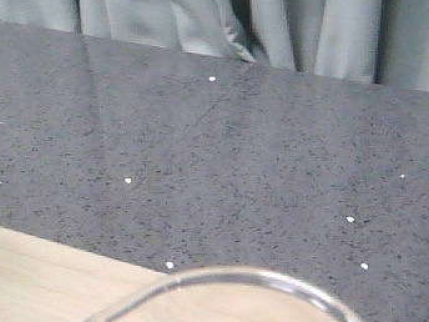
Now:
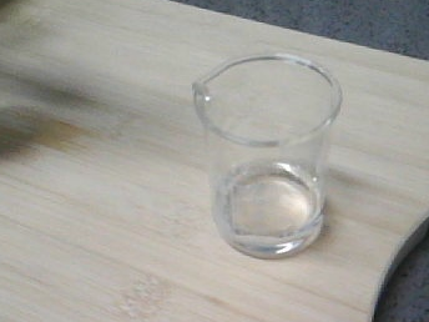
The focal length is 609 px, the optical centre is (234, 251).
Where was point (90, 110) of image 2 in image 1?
out of view
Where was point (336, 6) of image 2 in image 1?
[261, 249]
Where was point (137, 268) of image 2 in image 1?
out of view
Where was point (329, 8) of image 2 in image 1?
[255, 250]
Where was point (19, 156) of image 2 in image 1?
out of view
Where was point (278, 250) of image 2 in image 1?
out of view
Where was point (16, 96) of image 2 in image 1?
out of view
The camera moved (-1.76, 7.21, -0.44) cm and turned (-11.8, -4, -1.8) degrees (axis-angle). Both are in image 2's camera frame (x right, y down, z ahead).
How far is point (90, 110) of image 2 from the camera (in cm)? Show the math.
Same point in image 1: out of view, so can't triangulate
Depth by eye: about 29.8 cm
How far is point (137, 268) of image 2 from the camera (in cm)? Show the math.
Same point in image 1: out of view, so can't triangulate
Depth by eye: about 23.3 cm
